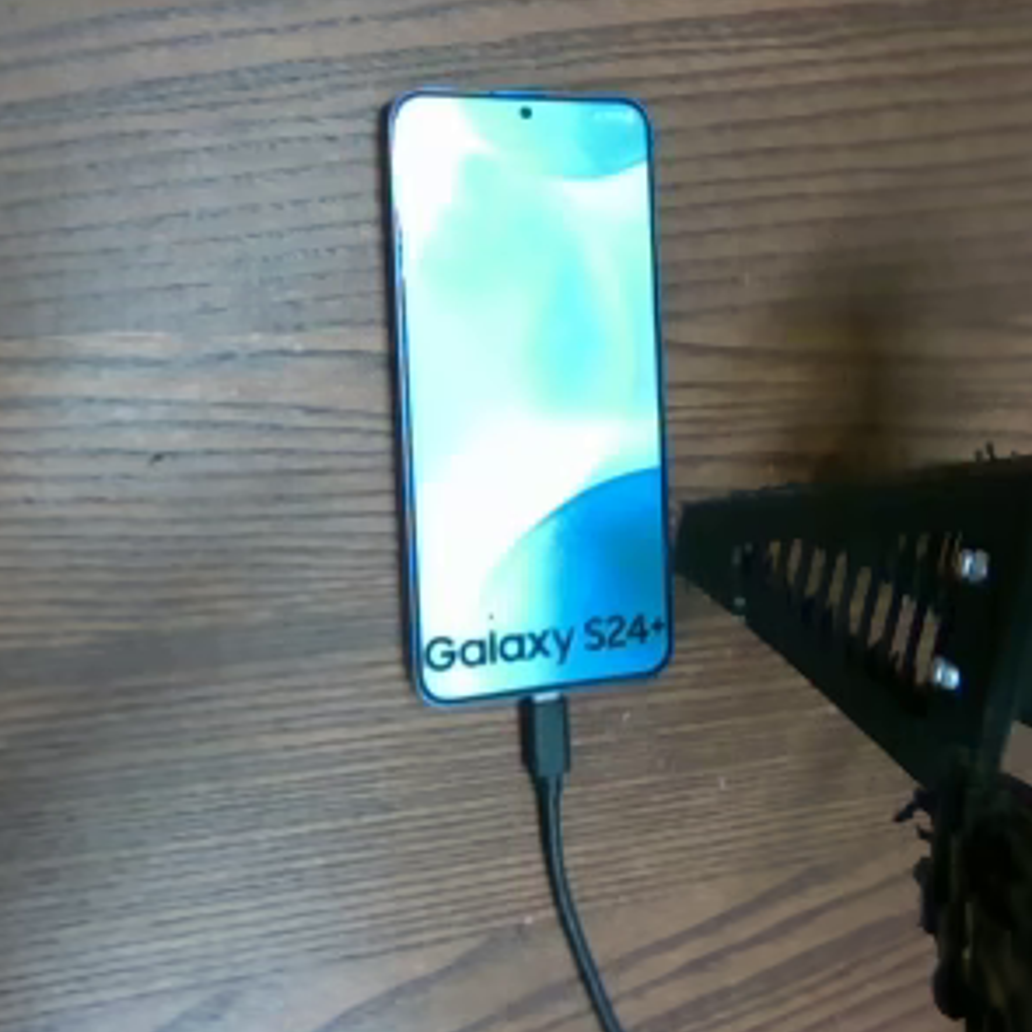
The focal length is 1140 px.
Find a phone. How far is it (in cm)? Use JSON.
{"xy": [522, 253], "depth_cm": 29.7}
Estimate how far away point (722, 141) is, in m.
0.33
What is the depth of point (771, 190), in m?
0.33
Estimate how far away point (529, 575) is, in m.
0.30
